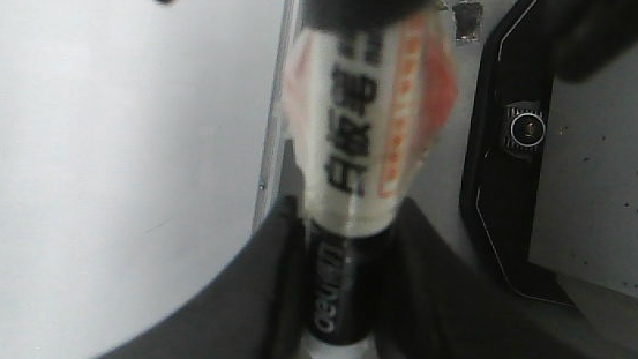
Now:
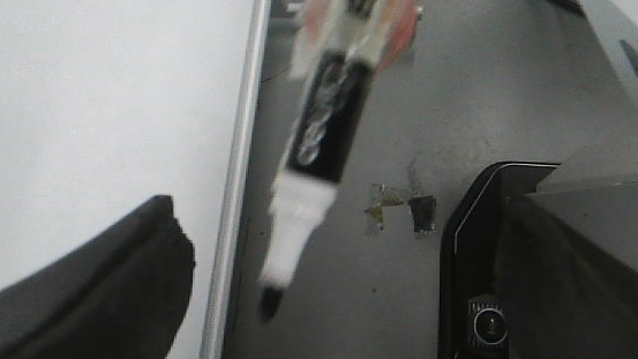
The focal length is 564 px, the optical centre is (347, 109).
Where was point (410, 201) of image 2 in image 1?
[455, 7]
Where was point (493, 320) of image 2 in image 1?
[531, 124]
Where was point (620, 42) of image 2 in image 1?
out of view
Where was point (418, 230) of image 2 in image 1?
[460, 36]
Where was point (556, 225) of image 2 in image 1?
on the gripper
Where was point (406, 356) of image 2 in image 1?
[436, 153]
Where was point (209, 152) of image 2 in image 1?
out of view
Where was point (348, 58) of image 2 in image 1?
moved
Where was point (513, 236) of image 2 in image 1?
on the gripper
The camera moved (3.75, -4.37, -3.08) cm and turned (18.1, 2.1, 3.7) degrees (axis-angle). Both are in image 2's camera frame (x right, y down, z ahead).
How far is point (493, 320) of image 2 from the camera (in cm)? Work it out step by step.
Match in image 1: (531, 124)
Lens distortion: small
With the camera's turn undone = (531, 124) rotated by (-18.1, -2.1, -3.7) degrees = (525, 296)
Disparity in x = 525 - 493 = 32 px
Pixels from centre = 525 - 347 = 178 px
Depth = (focal length * move right - pixels from centre * move ahead) / disparity = (564 * 3.75 - 178 * (-3.08)) / 32 = (2115 - (-548.24)) / 32 = 2663.24 / 32 = 83.2 cm
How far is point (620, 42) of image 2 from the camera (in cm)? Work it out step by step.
Match in image 1: out of view, so can't triangulate
Estimated depth ~ 43.4 cm
